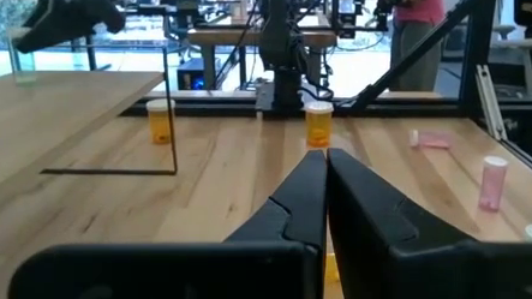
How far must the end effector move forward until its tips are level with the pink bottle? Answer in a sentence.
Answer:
Along the gripper's pointing direction, the pink bottle lies ahead of the fingertips by 297 millimeters.
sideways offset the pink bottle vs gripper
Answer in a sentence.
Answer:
Seen from the wrist camera, the pink bottle is offset from the fingertips by 225 millimeters right.
